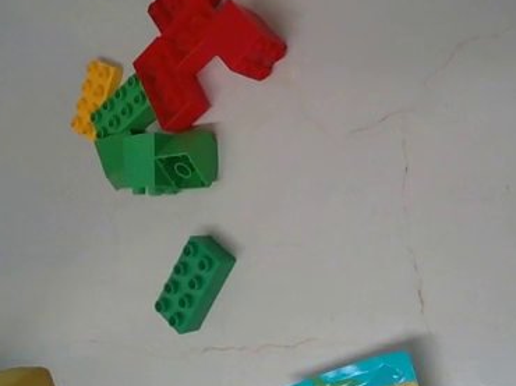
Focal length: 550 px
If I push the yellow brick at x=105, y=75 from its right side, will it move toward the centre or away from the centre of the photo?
away from the centre
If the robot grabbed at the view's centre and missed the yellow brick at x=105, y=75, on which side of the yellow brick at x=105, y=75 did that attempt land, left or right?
right
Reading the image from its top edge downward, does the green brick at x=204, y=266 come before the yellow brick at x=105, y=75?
no
